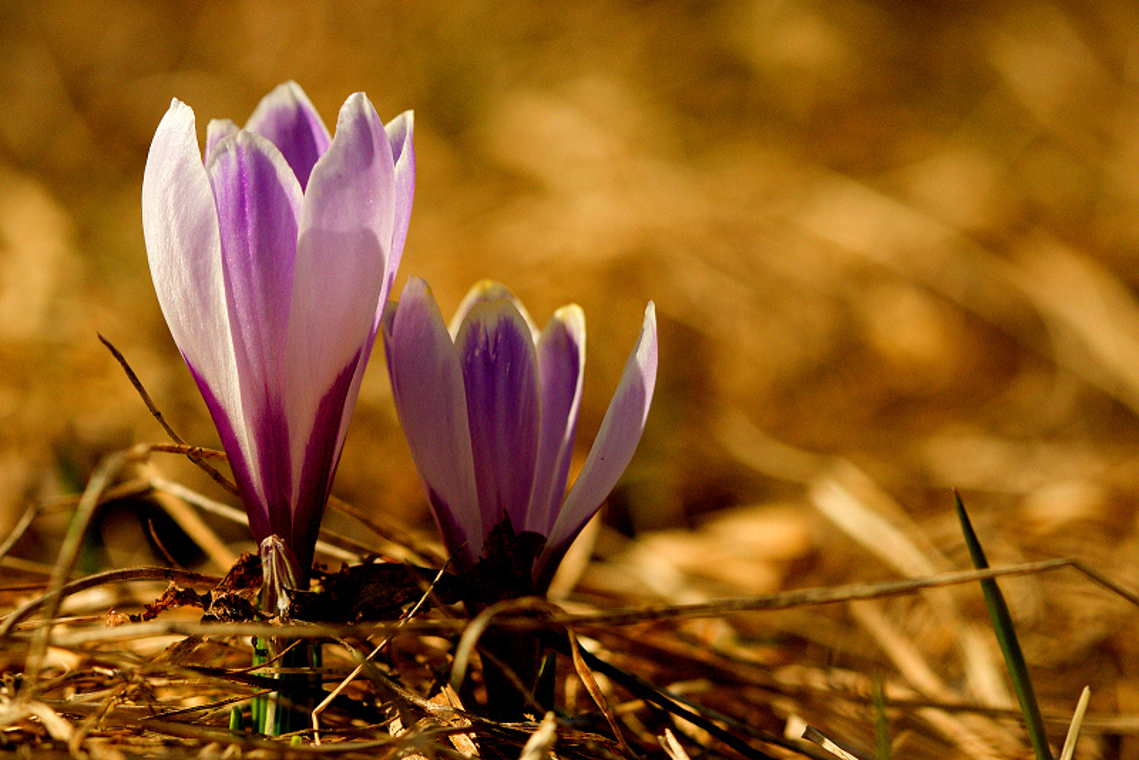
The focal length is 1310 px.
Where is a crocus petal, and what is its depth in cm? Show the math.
Location: (345, 315)
Edges: (302, 558), (362, 97)
Size in pixels = √((362 - 302)² + (558 - 97)²) = 465 px
True size ≈ 4.0 cm
Depth = focal length · true size / size in pixels = 1310 · 4.0 / 465 = 11.3 cm
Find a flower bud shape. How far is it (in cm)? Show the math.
Location: (279, 283)
Edges: (279, 87), (301, 570)
Size in pixels = √((301 - 279)² + (570 - 87)²) = 484 px
True size ≈ 4.2 cm
Depth = focal length · true size / size in pixels = 1310 · 4.2 / 484 = 11.4 cm
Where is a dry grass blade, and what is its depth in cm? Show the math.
Location: (70, 560)
Edges: (22, 690), (110, 454)
Size in pixels = √((110 - 22)² + (690 - 454)²) = 252 px
True size ≈ 2.1 cm
Depth = focal length · true size / size in pixels = 1310 · 2.1 / 252 = 10.9 cm
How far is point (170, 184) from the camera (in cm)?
11.2
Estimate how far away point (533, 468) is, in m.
0.128
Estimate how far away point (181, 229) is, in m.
0.112
